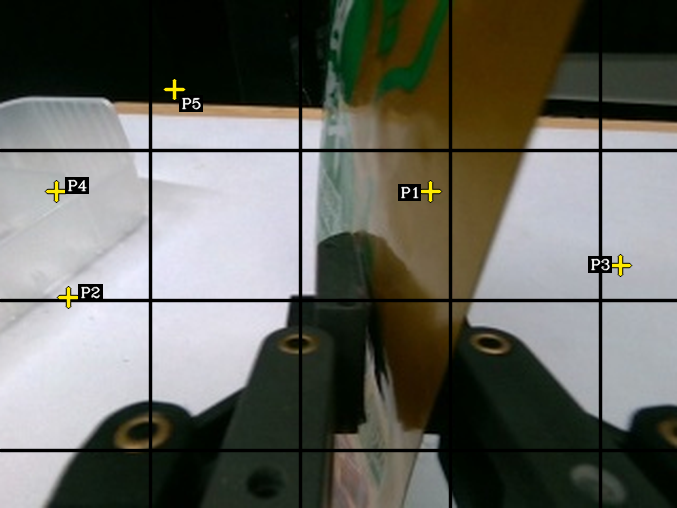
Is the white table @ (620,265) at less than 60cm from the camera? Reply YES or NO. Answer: YES
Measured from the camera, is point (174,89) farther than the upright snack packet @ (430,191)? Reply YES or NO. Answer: YES
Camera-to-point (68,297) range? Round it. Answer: Roughly 30cm
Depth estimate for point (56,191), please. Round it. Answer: Roughly 33cm
